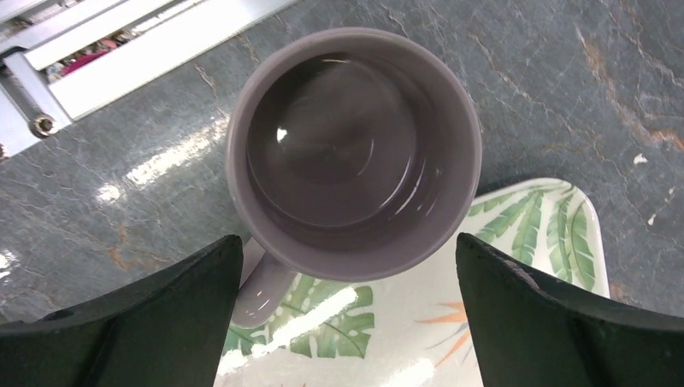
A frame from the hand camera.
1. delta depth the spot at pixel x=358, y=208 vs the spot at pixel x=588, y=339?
14 cm.
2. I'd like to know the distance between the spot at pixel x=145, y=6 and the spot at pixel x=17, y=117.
9 cm.
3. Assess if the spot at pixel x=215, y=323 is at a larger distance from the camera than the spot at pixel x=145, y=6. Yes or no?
No.
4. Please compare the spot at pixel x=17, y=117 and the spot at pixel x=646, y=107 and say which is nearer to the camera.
The spot at pixel x=17, y=117.
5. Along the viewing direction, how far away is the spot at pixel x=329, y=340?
23 cm.
